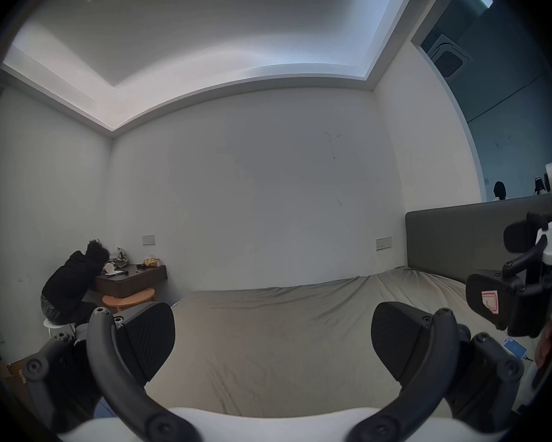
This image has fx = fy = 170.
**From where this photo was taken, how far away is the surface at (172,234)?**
approximately 1.42 m

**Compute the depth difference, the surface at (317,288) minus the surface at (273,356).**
approximately 0.69 m

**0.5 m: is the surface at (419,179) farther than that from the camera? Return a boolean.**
true

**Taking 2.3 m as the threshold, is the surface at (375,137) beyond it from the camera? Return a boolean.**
false

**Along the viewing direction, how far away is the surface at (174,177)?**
approximately 1.43 m

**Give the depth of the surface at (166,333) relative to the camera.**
approximately 0.07 m

